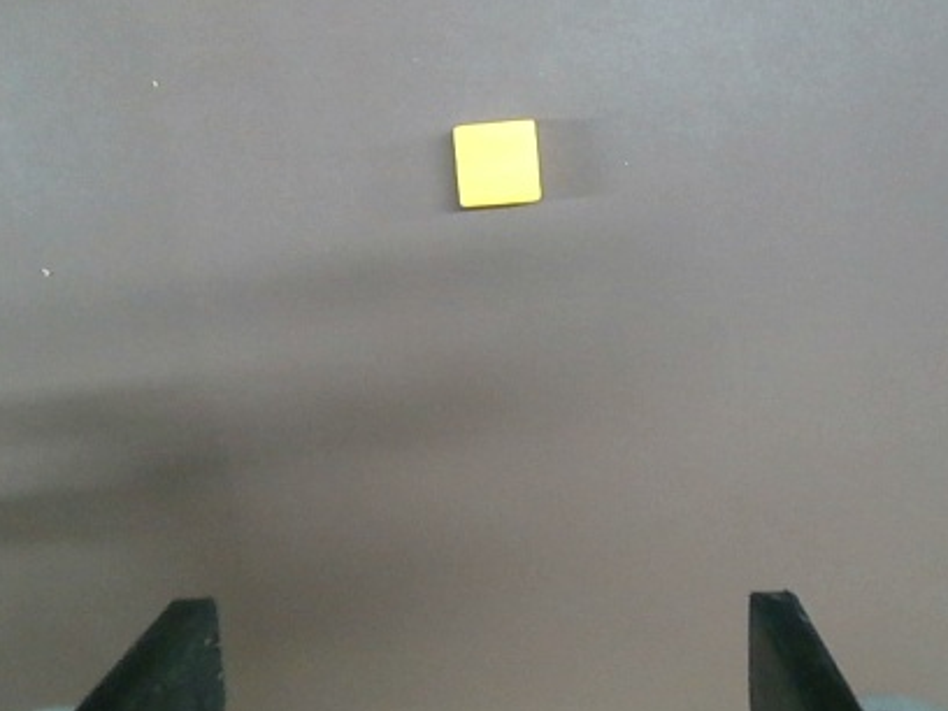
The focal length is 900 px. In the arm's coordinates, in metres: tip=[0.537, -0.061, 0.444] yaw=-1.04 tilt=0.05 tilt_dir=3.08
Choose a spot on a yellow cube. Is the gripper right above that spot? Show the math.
Yellow cube: at (496, 152)
Where the gripper would land: (542, 263)
Error right in the picture: about -0.026 m
Error up in the picture: about 0.076 m
Picture right, in the arm's axes = (cos(yaw), sin(yaw)) = (cos(-1.04), sin(-1.04)) = (0.506, -0.862)
Picture up, in the arm's axes = (-sin(yaw), cos(yaw)) = (0.862, 0.506)
Move = error right * picture right + error up * picture up = -0.026 * (0.506, -0.862) + 0.076 * (0.862, 0.506) = (0.052, 0.061) m
Target = tip + move = (0.537, -0.061) + (0.052, 0.061) = (0.589, 0.000) m
Distance to move = sqrt(0.052^2 + 0.061^2) = 0.080 m
Lined up (within 0.02 m)? 0.080 >= 0.02, so no
